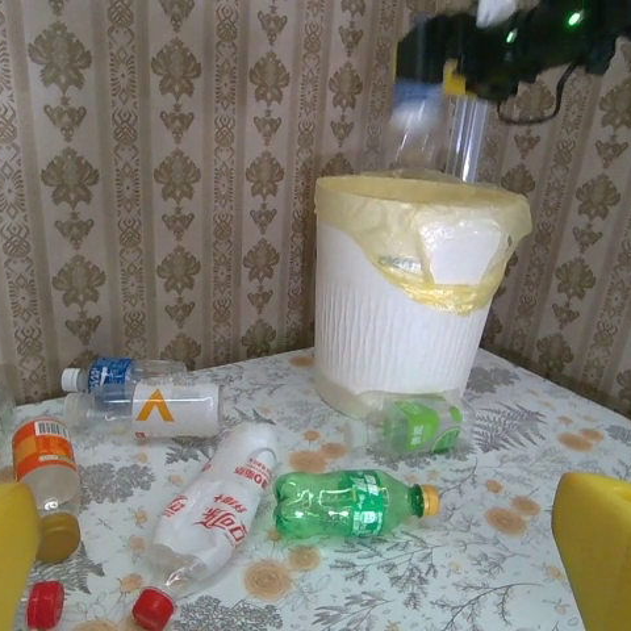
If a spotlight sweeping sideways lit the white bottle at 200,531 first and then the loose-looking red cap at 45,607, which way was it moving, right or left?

Left.

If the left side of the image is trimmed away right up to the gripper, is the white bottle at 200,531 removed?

Yes.

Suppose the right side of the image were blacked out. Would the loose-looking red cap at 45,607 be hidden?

No.

